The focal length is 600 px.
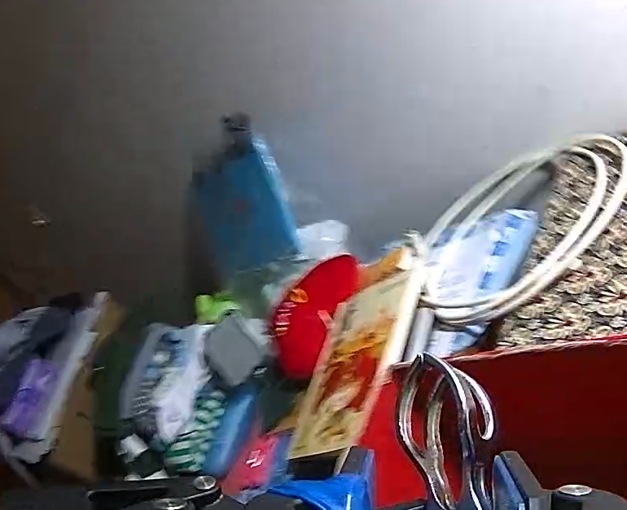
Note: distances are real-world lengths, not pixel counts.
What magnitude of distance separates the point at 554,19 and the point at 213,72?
1.549ft

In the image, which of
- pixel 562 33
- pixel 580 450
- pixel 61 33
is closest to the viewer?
pixel 580 450

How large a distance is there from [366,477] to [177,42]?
2.635 ft

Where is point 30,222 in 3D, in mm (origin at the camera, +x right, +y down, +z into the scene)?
(-819, -106, 1607)

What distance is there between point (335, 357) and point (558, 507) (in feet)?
1.80

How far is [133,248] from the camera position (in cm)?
136.9

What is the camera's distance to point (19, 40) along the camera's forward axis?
995 millimetres

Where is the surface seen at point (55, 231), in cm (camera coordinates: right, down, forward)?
(-71.1, -7.5, 155.5)

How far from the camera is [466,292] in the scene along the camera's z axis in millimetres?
593

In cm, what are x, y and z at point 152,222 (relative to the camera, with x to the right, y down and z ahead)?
(-33.4, -7.1, 122.4)

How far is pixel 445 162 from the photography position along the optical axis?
73.3 cm

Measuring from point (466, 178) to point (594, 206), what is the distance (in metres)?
0.26

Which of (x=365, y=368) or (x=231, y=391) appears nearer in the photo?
(x=365, y=368)

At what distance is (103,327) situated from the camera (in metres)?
1.13

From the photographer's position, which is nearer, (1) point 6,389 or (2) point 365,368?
(2) point 365,368

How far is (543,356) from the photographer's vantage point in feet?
0.88

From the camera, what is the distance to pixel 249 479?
0.68 metres

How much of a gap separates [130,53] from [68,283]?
1141 millimetres

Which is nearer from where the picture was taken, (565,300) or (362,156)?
(565,300)

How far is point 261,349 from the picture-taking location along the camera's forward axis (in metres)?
0.74

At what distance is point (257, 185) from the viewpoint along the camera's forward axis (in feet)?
2.77

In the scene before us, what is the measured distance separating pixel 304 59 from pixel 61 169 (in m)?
0.78

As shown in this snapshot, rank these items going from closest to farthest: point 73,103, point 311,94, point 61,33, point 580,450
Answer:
point 580,450, point 311,94, point 61,33, point 73,103
